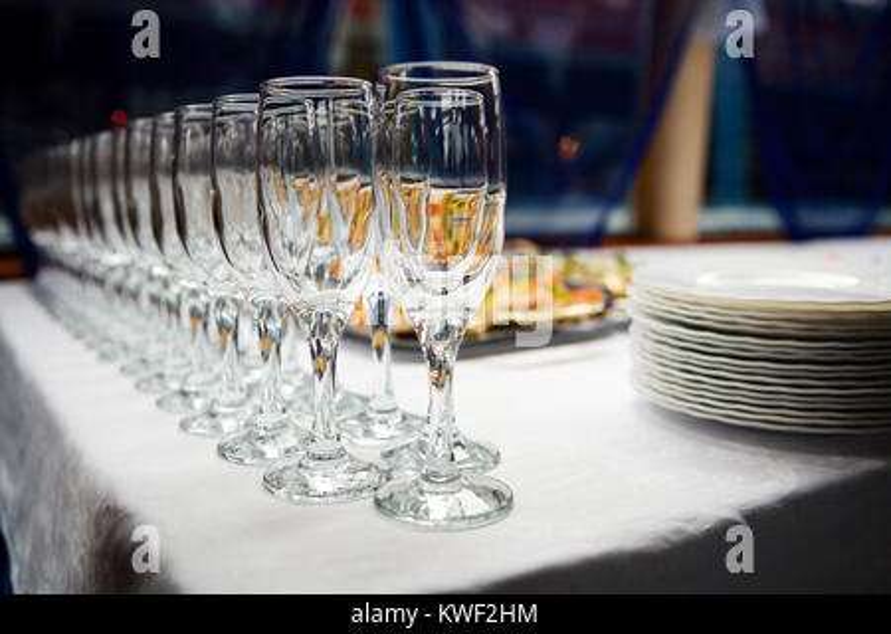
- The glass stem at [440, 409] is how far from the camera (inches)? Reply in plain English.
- The camera is separated from the glass stem at [440, 409] by 21 in.
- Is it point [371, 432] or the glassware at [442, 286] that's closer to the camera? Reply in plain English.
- Of point [371, 432] and the glassware at [442, 286], the one in front from the camera's view is the glassware at [442, 286].
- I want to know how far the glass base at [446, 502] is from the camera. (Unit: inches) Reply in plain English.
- In this image, the depth of the glass base at [446, 502] is roughly 21 in.
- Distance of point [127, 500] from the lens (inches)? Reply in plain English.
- Measured from the camera, point [127, 500] is 22 in away.
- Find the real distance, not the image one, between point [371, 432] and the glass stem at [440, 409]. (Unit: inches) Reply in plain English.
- The distance from point [371, 432] to the glass stem at [440, 409] is 4 in.
